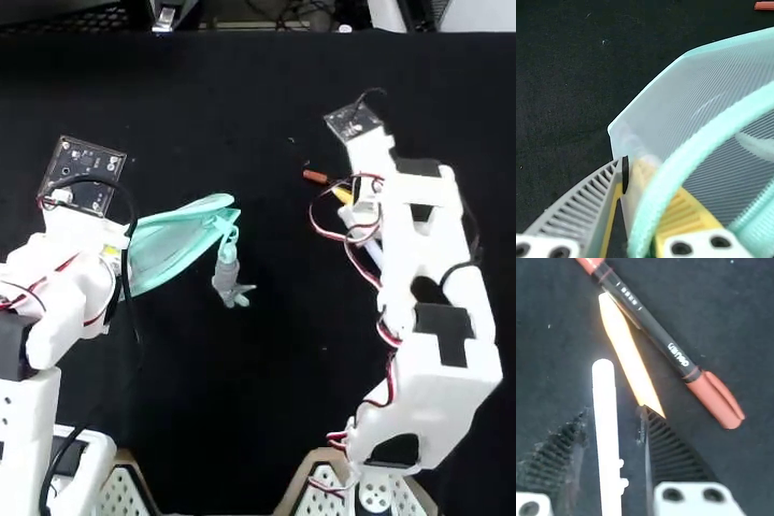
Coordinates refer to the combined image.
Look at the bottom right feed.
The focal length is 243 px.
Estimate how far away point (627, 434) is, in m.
0.148
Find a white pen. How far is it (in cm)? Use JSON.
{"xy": [605, 392], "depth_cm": 12.3}
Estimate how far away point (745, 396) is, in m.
0.146
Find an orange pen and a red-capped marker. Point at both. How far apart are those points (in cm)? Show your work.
Orange pen: at (625, 357), depth ≈ 12.9 cm
Red-capped marker: at (660, 338), depth ≈ 12.9 cm
Difference across the image ≈ 2.1 cm
Depth difference = 12.9 − 12.9 = 0.0 cm
Straight-line distance = √(difference across the image² + depth difference²) = √(2.1² + 0.0²) = 2.1 cm
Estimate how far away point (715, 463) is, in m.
0.158
